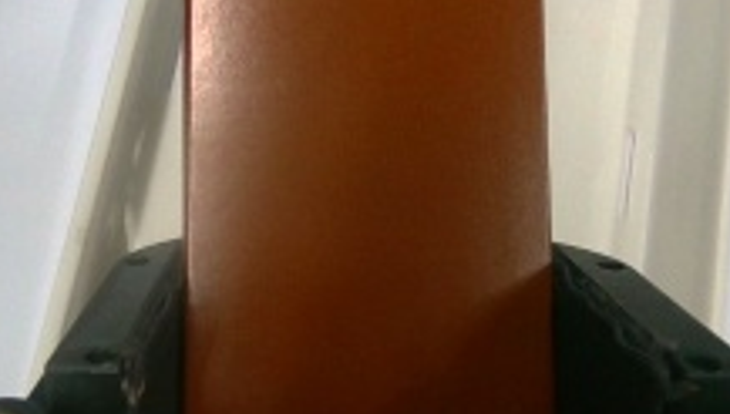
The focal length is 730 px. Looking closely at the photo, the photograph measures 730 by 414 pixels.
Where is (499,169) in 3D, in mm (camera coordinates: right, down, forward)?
(15, -4, 88)

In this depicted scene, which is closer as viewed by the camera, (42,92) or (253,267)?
(253,267)

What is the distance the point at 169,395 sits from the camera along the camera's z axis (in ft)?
0.247

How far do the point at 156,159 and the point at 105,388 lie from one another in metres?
0.179

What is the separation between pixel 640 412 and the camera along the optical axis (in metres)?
0.071

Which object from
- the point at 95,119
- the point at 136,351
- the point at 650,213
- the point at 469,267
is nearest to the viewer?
the point at 136,351

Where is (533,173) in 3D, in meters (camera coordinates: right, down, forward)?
(0.019, -0.004, 0.088)

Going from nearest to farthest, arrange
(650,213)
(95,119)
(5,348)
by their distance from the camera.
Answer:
(5,348)
(95,119)
(650,213)

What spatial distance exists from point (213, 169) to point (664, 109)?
0.805 feet

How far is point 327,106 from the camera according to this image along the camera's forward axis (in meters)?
0.087

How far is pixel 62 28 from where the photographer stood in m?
0.229

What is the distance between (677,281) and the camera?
0.261m

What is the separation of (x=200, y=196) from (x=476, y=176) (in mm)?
32

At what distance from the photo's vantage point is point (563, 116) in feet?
0.932

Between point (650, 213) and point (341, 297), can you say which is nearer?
point (341, 297)

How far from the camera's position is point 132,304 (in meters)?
0.071

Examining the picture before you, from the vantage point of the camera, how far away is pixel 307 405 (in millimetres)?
79

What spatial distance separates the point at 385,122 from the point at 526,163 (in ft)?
0.056

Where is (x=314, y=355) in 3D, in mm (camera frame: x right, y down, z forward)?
(-6, 16, 80)

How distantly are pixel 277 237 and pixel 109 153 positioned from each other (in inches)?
5.41

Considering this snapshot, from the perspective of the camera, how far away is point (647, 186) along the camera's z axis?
0.285 m

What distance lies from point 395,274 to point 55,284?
6.47 inches
